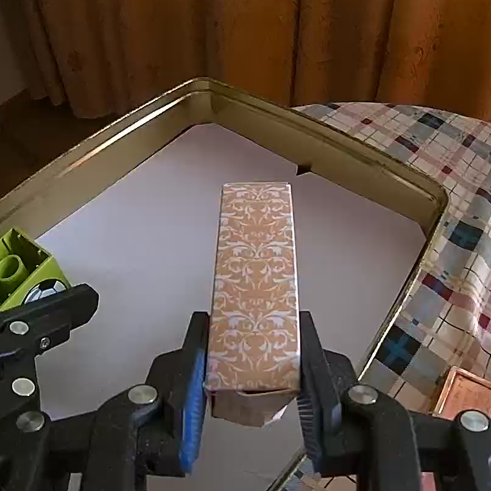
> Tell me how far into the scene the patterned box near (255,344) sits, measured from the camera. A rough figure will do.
Depth: 0.10 metres.
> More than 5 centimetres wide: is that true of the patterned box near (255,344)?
No
